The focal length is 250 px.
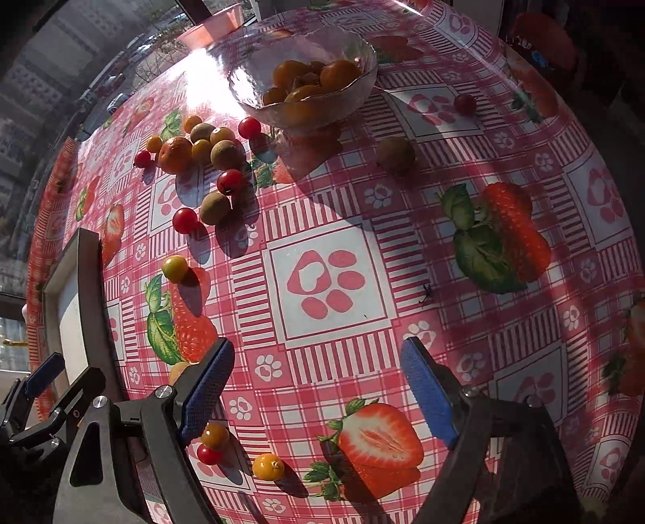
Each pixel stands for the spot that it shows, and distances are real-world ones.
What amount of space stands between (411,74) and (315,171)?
0.504 feet

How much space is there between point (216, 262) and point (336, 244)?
9.1cm

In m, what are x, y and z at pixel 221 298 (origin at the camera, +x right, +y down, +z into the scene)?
(-0.069, 0.016, 0.171)

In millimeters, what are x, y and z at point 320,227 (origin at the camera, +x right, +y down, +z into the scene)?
(3, -32, 162)

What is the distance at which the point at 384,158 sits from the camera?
0.475 feet

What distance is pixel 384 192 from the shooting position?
15.7 cm

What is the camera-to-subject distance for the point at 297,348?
5.97 inches

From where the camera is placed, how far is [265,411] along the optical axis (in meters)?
0.149

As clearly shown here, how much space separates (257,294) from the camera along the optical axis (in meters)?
0.164

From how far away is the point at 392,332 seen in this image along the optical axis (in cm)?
14.0

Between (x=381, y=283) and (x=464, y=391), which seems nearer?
(x=464, y=391)

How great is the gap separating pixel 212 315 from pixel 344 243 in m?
0.108

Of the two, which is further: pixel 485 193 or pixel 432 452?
pixel 485 193

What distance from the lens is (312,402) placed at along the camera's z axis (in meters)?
0.144

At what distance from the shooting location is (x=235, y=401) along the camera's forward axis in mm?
155

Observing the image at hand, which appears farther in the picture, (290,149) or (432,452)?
(290,149)

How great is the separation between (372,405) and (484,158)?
195 millimetres

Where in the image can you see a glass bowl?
(363,86)
